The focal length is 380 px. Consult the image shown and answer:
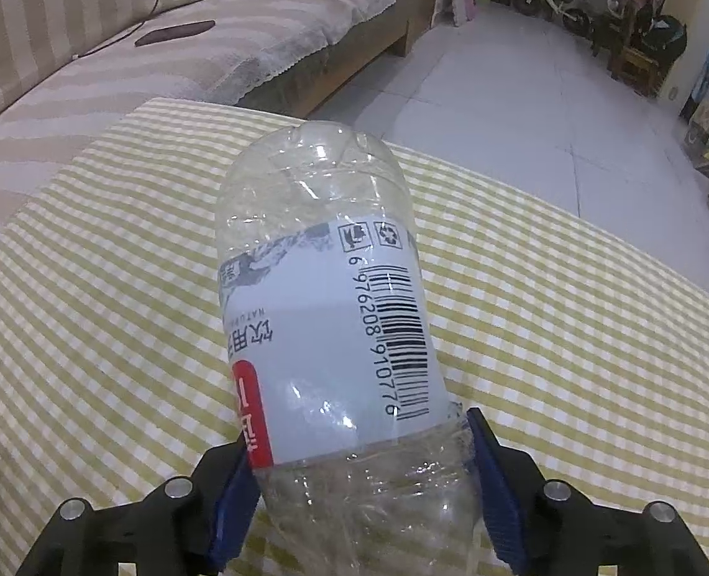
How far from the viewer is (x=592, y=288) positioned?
16.8cm

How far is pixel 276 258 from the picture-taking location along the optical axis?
0.262 ft

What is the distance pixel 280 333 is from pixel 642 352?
17.4 centimetres

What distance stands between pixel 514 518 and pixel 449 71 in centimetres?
170.5

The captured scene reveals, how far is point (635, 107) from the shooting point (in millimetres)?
1592

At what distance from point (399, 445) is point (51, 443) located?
0.141 meters

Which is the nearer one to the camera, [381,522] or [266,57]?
[381,522]

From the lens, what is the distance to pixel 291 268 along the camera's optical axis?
7.8 cm

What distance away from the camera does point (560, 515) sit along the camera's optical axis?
0.191 ft

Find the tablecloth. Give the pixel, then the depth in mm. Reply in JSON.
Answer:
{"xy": [583, 337], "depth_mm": 150}

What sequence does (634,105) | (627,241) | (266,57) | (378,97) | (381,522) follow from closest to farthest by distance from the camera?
(381,522)
(266,57)
(627,241)
(378,97)
(634,105)

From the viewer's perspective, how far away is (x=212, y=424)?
0.399ft

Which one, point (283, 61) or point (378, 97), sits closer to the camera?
point (283, 61)

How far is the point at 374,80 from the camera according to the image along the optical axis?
128.4 cm

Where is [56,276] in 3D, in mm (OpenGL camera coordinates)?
(-156, 10, -156)

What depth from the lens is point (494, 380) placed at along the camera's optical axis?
137 mm

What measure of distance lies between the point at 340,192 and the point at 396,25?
1.444m

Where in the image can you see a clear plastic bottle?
[329, 349]

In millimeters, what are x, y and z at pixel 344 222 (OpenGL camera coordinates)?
(-2, 15, -84)
